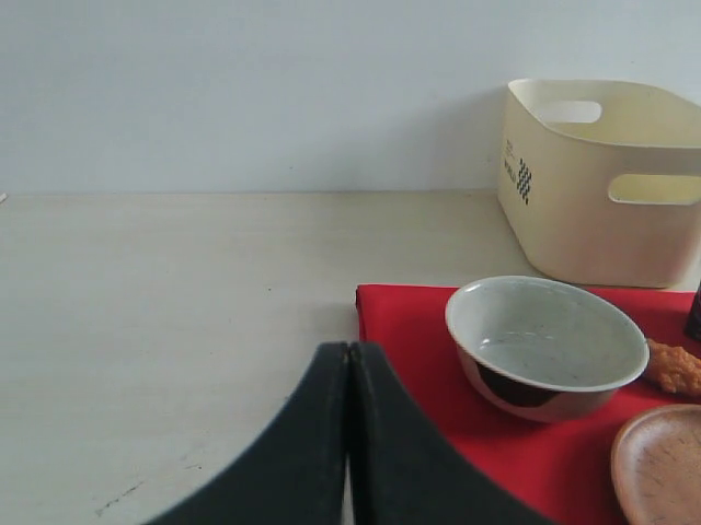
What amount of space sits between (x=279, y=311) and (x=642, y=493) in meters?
0.285

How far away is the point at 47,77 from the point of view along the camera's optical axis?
587 mm

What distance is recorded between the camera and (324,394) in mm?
91

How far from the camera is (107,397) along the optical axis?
37.4cm

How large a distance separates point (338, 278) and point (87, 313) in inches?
8.57

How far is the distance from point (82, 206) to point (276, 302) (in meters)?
0.310

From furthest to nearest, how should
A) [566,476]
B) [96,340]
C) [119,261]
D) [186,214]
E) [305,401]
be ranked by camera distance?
1. [186,214]
2. [119,261]
3. [96,340]
4. [566,476]
5. [305,401]

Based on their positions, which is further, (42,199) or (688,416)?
(42,199)

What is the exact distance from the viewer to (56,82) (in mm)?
590

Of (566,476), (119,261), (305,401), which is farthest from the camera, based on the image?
(119,261)

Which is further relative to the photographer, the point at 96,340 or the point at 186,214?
the point at 186,214

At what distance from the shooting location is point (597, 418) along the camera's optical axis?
34.9cm

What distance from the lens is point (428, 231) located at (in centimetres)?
58.7

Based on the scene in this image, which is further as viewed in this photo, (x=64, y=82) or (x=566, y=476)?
(x=64, y=82)

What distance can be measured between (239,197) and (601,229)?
15.81 inches

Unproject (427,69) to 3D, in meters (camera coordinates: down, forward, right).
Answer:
(-0.187, 0.599, 0.088)

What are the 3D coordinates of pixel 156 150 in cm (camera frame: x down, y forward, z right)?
(-10.3, 63.5, -22.5)

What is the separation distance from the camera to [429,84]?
0.608 meters

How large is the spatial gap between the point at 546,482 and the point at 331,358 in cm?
26.0

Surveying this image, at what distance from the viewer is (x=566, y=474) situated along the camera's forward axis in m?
0.313

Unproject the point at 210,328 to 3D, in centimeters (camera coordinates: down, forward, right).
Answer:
(7.4, 44.0, -11.2)

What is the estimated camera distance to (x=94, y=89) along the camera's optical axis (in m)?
0.596

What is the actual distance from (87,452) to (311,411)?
1.023ft
